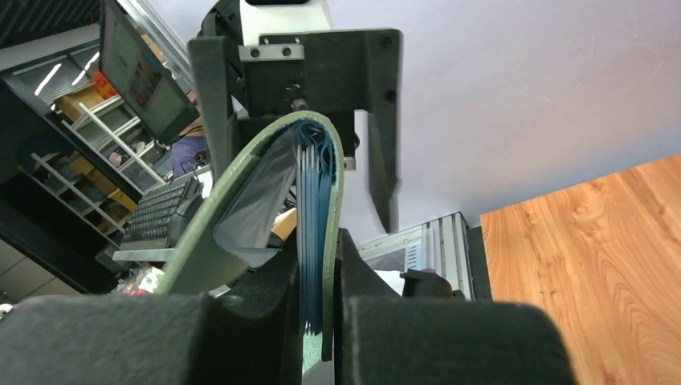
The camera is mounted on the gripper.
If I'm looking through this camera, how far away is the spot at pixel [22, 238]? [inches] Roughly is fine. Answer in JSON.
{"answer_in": 127}
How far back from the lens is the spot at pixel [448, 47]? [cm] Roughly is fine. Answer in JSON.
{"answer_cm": 56}
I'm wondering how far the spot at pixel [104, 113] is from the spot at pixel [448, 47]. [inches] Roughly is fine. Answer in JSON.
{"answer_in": 169}
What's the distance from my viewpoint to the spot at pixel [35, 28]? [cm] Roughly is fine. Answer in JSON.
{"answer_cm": 348}
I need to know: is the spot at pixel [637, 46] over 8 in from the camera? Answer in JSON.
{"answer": true}
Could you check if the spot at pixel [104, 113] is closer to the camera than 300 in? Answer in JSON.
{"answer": true}
